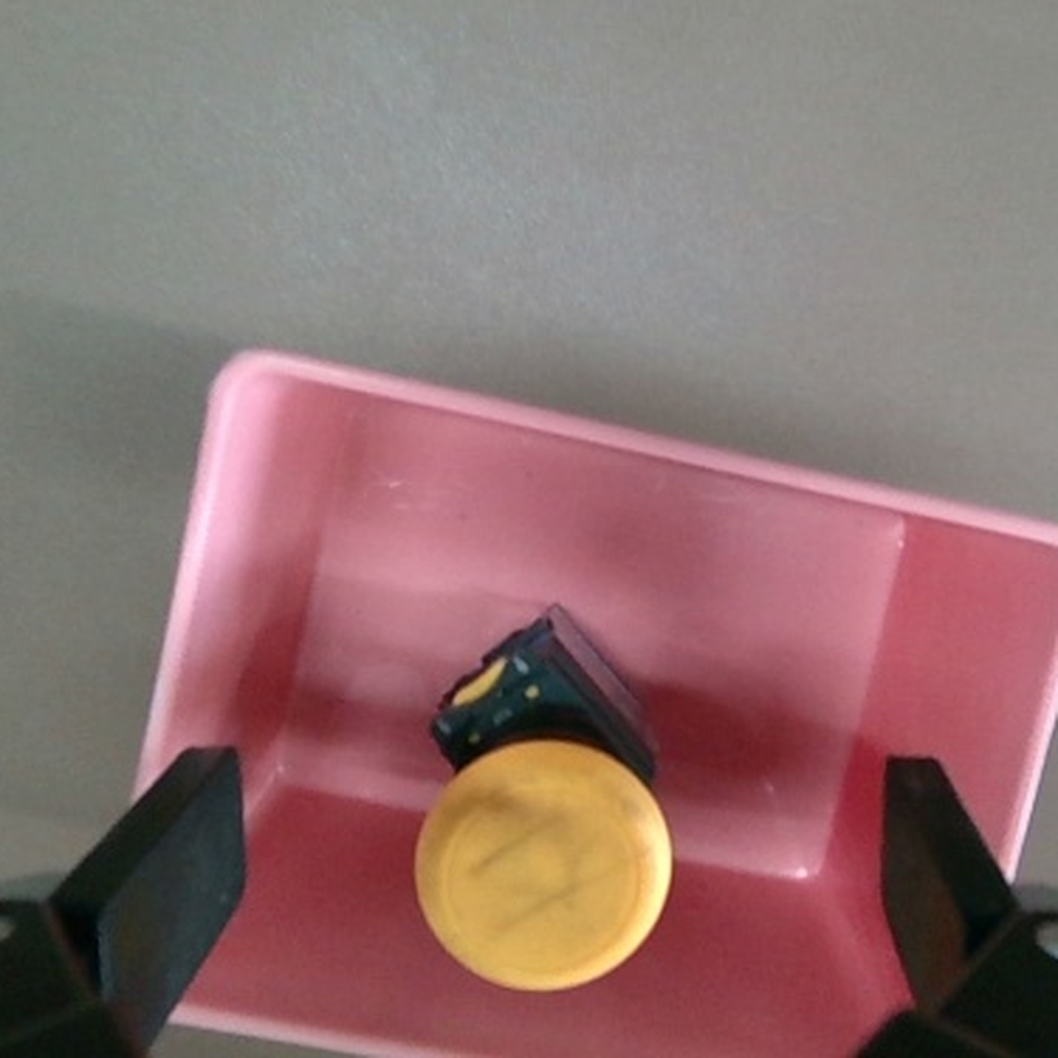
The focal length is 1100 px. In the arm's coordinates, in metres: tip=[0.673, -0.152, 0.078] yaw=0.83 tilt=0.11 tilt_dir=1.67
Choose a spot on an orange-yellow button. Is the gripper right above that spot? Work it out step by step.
Orange-yellow button: pixel (543, 861)
Where the gripper would land: (572, 775)
Error right in the image ≈ -0.005 m
Error up in the image ≈ -0.011 m
Image right, in the arm's axes = (cos(yaw), sin(yaw)) = (cos(0.83), sin(0.83)) = (0.675, 0.738)
Image up, in the arm's axes = (-sin(yaw), cos(yaw)) = (-0.738, 0.675)
Move = error right × image right + error up × image up = -0.005 × (0.675, 0.738) + (-0.011) × (-0.738, 0.675) = (0.005, -0.011) m
Target = tip + move = (0.673, -0.152) + (0.005, -0.011) = (0.678, -0.163) m
Length of the move = √(0.005² + (-0.011)²) = 0.012 m
Lined up (within 0.02 m)? 0.012 < 0.02, so yes
